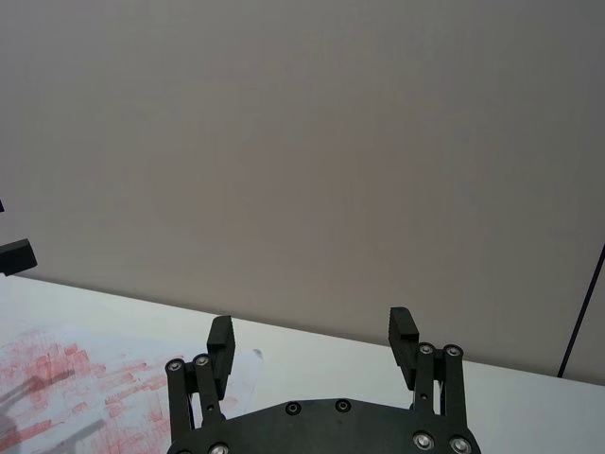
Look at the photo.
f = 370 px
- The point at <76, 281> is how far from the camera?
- It's about 53.7 centimeters away.
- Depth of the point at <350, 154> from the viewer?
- Approximately 35.3 centimeters.
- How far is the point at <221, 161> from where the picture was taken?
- Looks like 39.7 centimeters.
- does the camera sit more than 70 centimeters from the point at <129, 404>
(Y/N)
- N
